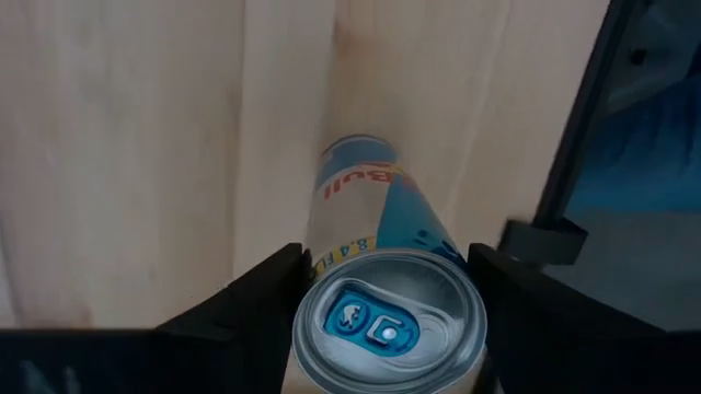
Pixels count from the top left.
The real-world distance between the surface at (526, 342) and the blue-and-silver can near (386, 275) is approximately 34 millimetres.
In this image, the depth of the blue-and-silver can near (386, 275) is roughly 89 millimetres.
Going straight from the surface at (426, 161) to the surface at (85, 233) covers 216 millimetres.
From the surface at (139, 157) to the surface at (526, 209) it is 246 millimetres.
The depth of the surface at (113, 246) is 222 millimetres.
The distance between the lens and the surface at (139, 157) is 204 millimetres.
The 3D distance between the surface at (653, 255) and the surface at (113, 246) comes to 1743 millimetres.
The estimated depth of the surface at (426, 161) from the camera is 221 millimetres.
